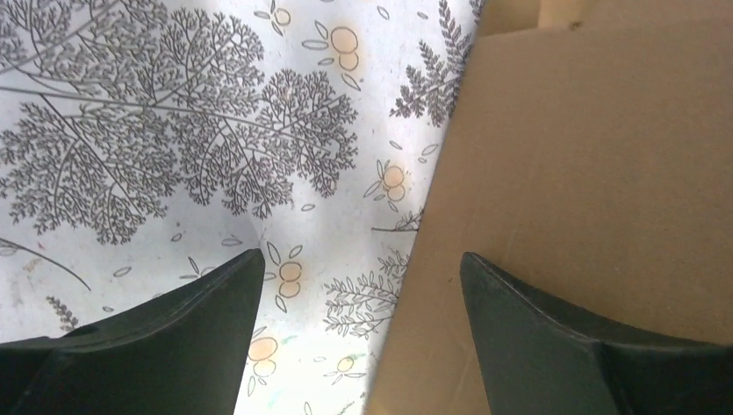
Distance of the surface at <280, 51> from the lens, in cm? approximately 13.9 centimetres
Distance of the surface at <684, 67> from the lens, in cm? approximately 9.9 centimetres
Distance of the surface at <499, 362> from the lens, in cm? approximately 10.6 centimetres
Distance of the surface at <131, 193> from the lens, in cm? approximately 13.0 centimetres
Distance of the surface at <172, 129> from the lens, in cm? approximately 13.0 centimetres
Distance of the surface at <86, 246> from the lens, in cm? approximately 12.8 centimetres
